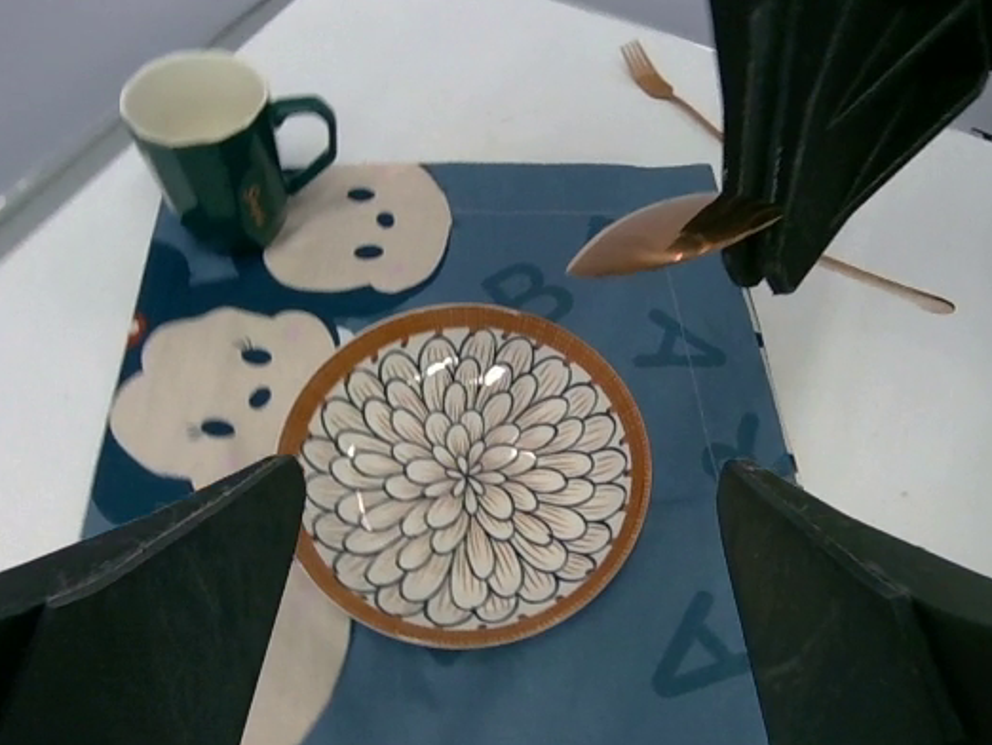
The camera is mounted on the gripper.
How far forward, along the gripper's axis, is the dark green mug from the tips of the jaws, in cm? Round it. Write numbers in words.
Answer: Thirty-three centimetres.
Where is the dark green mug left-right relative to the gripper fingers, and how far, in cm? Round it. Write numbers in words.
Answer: Left: twenty centimetres.
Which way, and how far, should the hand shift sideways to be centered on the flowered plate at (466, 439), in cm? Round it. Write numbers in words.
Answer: Left: four centimetres.
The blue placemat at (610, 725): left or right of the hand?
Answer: Right.
